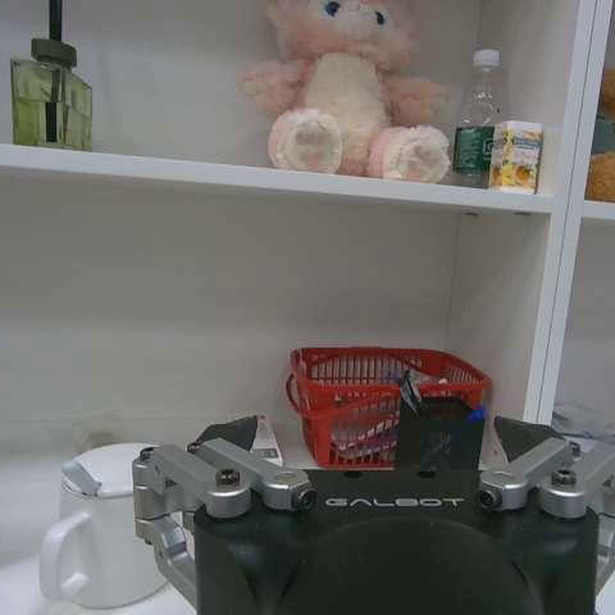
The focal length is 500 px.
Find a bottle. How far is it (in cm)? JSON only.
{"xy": [479, 114], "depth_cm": 62.2}
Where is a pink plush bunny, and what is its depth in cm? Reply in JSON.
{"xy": [354, 118], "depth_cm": 56.5}
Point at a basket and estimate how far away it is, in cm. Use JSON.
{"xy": [342, 390], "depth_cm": 58.1}
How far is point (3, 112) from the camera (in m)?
0.618
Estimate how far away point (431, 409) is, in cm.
56.8
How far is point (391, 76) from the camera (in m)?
0.624
